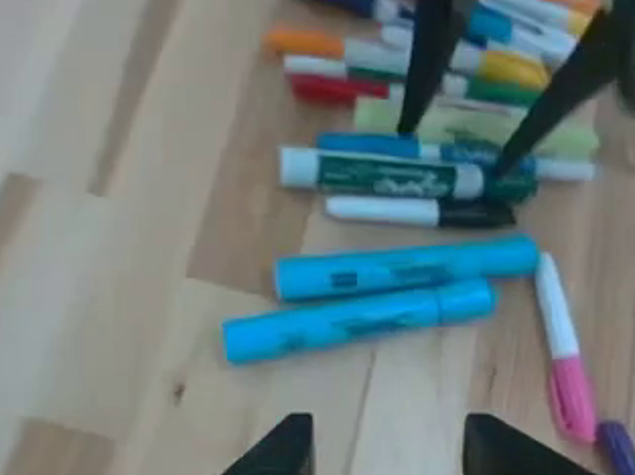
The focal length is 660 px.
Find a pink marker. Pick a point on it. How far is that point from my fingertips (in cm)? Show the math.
Where the fingertips would meet: pixel (391, 433), depth ≈ 10.9 cm
Pink marker: pixel (571, 386), depth ≈ 28.9 cm
Ahead = object depth - fingertip depth = 28.9 - 10.9 = 18.0 cm
Right of the fingertips ≈ 9.7 cm
Down from the fingertips ≈ 1.0 cm
Distance = √(ahead² + right² + down²) = √(18.0² + 9.7² + 1.0²) = 20.5 cm
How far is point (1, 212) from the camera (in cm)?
28.4
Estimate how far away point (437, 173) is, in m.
0.303
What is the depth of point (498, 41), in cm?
33.7
